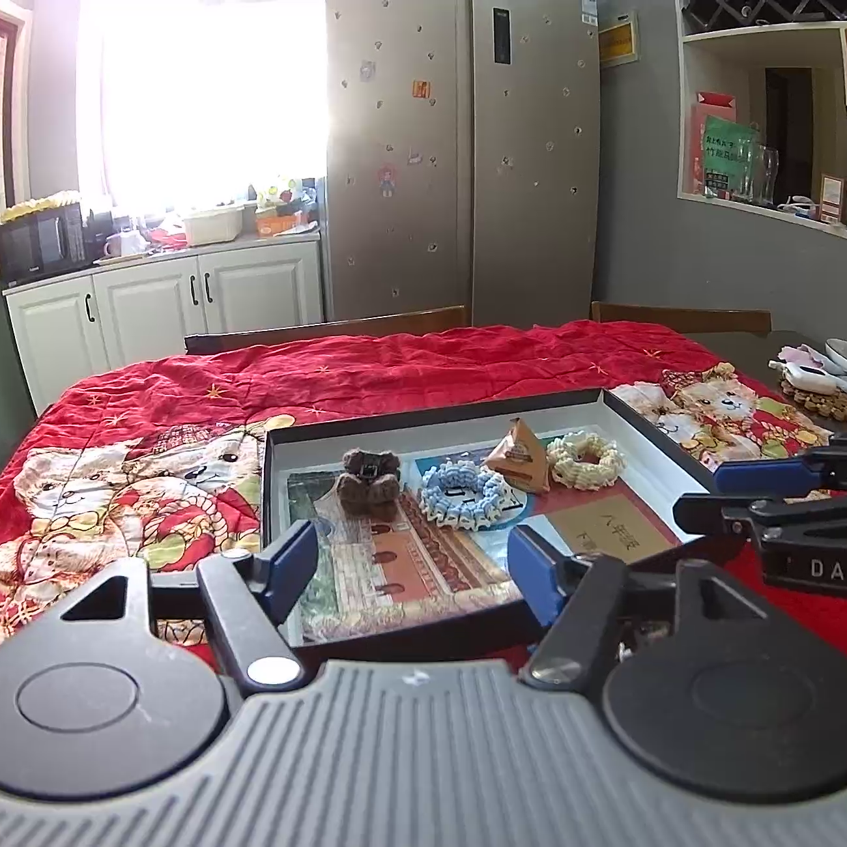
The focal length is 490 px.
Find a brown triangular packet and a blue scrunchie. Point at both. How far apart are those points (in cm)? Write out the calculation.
Brown triangular packet: at (518, 457), depth ≈ 35.6 cm
Blue scrunchie: at (492, 505), depth ≈ 33.0 cm
Offset in the image plane ≈ 3.9 cm
Depth offset = 35.6 − 33.0 = 2.6 cm
Straight-line distance = √(offset in the image plane² + depth offset²) = √(3.9² + 2.6²) = 4.7 cm
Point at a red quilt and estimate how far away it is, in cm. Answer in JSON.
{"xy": [176, 404], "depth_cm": 49.8}
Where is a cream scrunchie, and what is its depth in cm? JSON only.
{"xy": [593, 476], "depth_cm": 35.8}
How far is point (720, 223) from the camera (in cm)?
106.5
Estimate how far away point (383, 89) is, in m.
1.168
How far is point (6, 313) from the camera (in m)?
1.483
